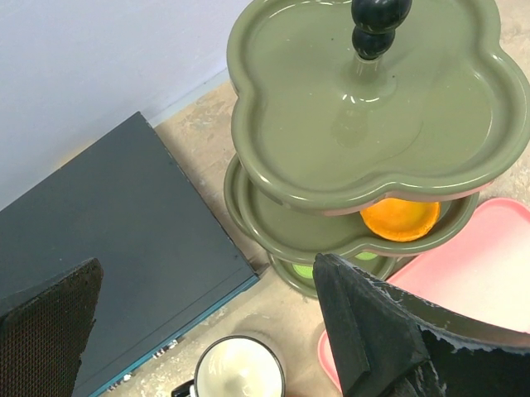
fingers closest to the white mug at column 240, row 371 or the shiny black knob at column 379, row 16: The shiny black knob.
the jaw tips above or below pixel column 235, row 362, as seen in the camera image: Above.
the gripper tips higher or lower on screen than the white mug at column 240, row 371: Higher.
